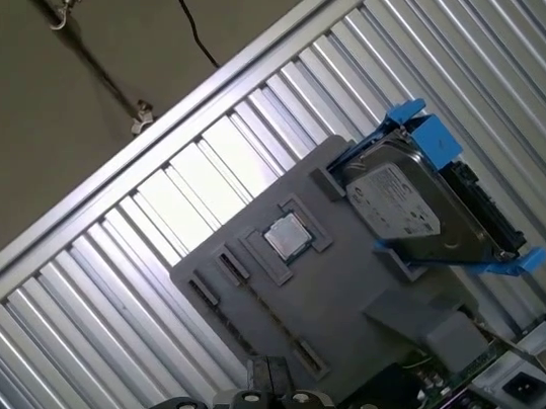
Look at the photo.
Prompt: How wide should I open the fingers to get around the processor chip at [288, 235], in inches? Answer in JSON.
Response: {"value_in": 1.3}

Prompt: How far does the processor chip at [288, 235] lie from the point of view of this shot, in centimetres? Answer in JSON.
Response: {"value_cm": 35.7}

